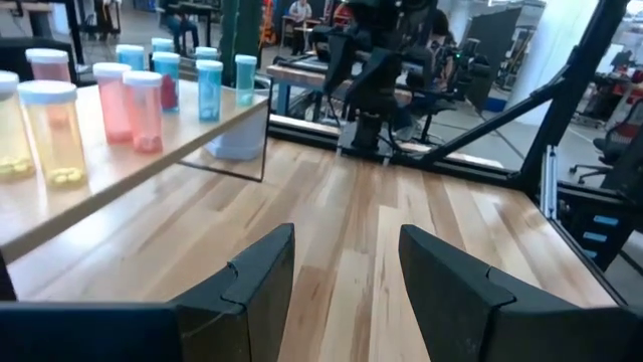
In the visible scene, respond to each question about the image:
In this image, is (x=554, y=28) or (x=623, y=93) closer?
(x=554, y=28)

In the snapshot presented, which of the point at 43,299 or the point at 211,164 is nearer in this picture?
the point at 43,299

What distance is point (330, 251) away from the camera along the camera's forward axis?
0.419m

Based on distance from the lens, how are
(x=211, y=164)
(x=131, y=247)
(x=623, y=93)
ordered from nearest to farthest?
(x=131, y=247) < (x=211, y=164) < (x=623, y=93)

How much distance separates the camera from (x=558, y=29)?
14.208 ft

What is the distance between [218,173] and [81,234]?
0.740ft

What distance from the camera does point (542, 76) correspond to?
460.0 cm

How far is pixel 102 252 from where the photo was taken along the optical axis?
355 mm

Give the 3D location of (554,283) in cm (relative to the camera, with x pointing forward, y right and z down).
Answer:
(43.3, 31.0, 13.3)

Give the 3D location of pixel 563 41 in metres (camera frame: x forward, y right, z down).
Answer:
(4.301, 3.200, -1.896)

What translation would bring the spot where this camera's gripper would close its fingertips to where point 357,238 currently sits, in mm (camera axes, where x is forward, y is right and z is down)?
(344, 36, 57)

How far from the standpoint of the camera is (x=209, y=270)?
0.357 metres

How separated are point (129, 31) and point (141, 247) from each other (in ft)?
19.984

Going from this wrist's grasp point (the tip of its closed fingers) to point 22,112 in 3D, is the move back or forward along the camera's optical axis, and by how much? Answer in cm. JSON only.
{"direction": "forward", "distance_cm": 8.9}

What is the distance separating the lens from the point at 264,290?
6.6cm

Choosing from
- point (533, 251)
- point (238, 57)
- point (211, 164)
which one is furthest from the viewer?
point (211, 164)

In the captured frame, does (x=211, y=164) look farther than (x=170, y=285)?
Yes

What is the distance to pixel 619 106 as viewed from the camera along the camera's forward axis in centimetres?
496.9

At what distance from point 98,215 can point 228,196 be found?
0.168m

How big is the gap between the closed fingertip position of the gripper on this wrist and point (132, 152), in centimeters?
23.1

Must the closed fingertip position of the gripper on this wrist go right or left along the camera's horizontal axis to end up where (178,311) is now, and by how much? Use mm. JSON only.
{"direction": "left", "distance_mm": 26}

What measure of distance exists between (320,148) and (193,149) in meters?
0.454

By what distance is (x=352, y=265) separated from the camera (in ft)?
1.317

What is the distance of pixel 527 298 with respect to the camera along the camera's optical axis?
61mm

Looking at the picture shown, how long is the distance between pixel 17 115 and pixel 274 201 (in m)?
0.339

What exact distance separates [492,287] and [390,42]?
0.435 metres

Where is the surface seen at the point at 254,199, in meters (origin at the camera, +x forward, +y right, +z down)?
(0.505, -0.107, 0.025)
